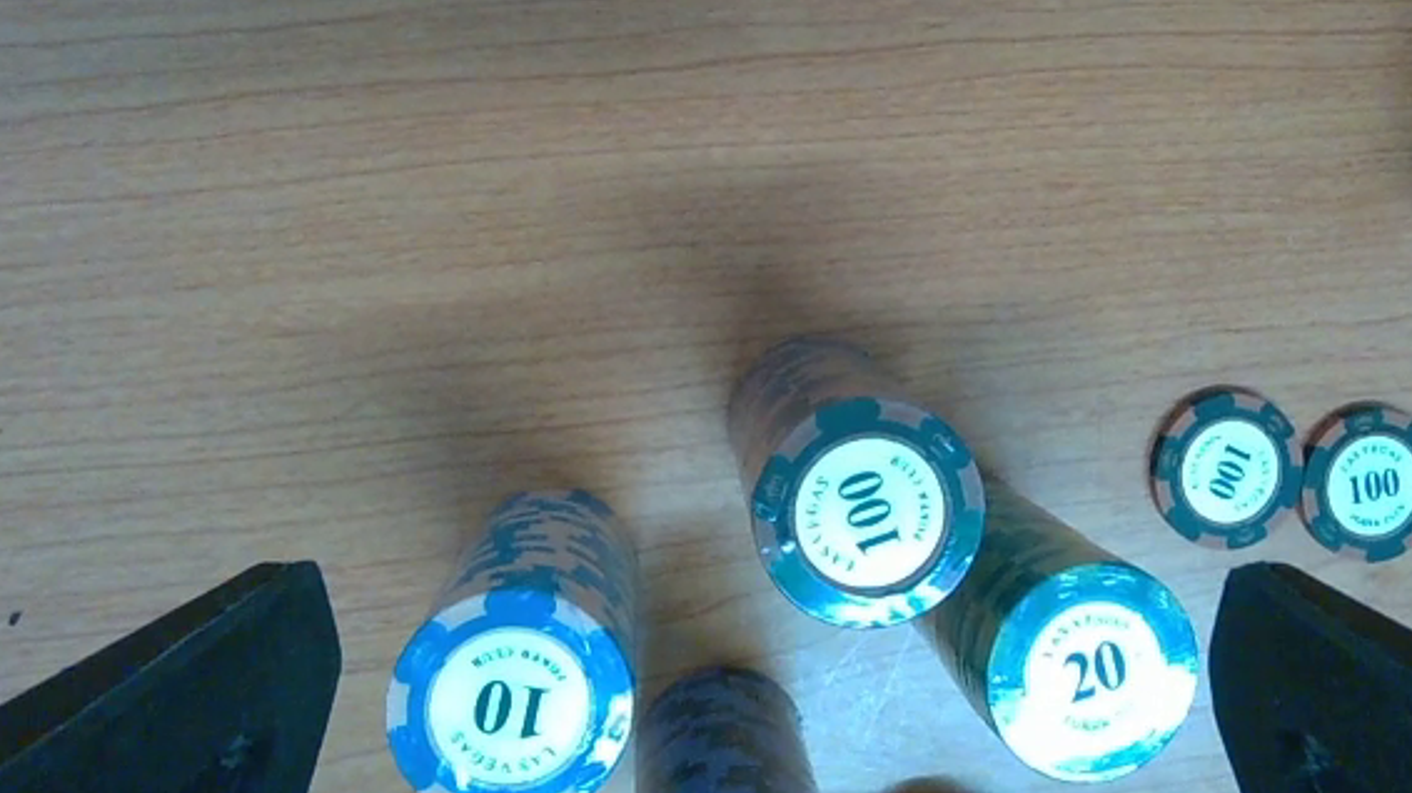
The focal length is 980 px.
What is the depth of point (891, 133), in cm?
23.1
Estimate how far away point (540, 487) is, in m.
0.225
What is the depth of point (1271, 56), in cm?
24.1
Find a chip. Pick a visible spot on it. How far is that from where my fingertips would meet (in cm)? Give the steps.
Where the fingertips would meet: pixel (774, 623), depth ≈ 9.5 cm
Chip: pixel (1228, 460), depth ≈ 24.2 cm
Ahead = object depth - fingertip depth = 24.2 - 9.5 = 14.7 cm
Right of the fingertips ≈ 11.4 cm
Down from the fingertips ≈ 1.2 cm
Straight-line distance = sqrt(ahead^2 + right^2 + down^2) = sqrt(14.7^2 + 11.4^2 + 1.2^2) = 18.6 cm
